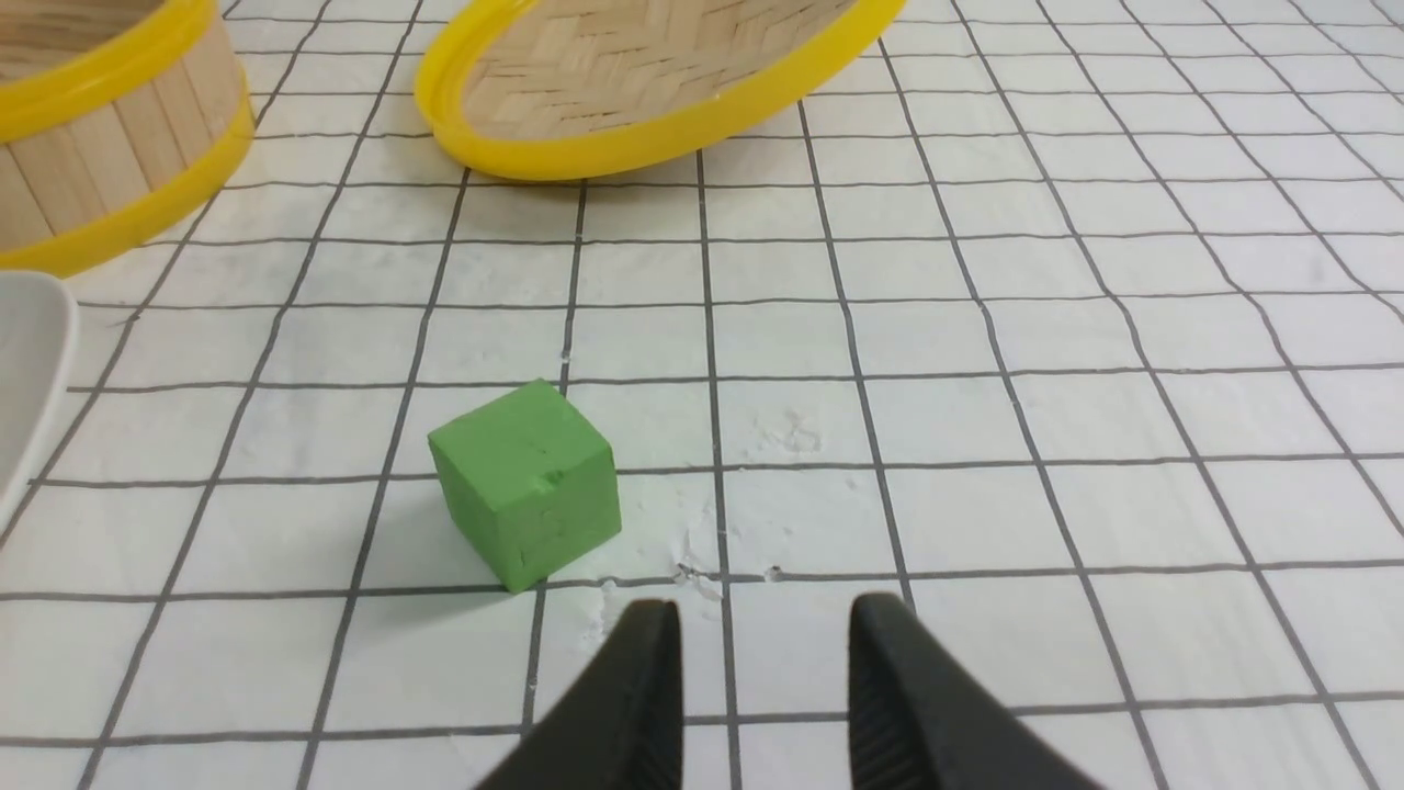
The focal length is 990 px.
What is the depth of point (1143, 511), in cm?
28.3
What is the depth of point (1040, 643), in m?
0.251
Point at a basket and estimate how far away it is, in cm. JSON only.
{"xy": [99, 122], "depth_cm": 33.8}
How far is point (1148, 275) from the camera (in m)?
0.364
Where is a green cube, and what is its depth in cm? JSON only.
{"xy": [527, 484], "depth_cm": 24.2}
